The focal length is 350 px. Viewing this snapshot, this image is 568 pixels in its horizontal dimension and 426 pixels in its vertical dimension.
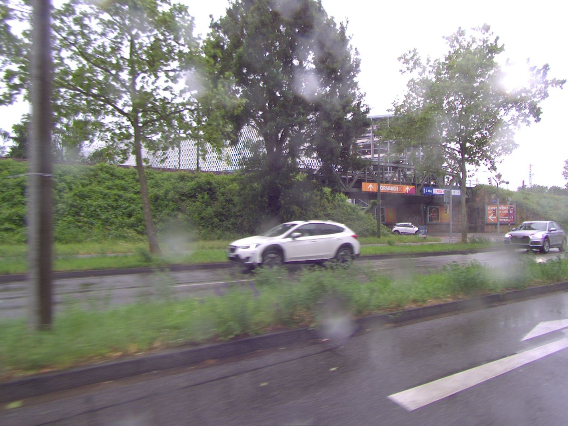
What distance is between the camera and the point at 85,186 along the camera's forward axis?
82.8 ft

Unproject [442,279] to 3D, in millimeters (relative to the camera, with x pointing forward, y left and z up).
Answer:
(6080, -2817, -1140)

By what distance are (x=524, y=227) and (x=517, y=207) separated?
36.4 m

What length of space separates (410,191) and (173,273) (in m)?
40.4

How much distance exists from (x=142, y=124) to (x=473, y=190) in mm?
51208

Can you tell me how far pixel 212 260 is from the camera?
1196 cm

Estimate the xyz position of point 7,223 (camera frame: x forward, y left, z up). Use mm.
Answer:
(20547, 15568, -550)

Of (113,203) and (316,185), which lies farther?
(113,203)

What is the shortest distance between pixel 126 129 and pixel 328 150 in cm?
1155

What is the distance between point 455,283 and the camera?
605 centimetres

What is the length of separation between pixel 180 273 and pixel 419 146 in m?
18.5

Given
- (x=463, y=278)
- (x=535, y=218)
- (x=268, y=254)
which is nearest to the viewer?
(x=463, y=278)

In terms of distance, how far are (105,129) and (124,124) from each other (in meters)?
1.12

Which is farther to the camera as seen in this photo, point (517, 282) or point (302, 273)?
point (517, 282)

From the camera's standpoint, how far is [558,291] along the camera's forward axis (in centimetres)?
675

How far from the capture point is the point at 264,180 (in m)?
28.2

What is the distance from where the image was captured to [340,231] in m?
11.7

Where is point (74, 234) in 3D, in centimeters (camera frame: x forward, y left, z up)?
(2110, 1224, -119)

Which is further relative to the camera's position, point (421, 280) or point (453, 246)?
point (453, 246)

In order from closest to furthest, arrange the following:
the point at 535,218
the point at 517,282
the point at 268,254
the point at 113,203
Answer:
the point at 517,282
the point at 268,254
the point at 113,203
the point at 535,218

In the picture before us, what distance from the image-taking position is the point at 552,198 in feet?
183

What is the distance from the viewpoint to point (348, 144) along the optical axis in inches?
1026

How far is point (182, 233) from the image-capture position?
77.4ft
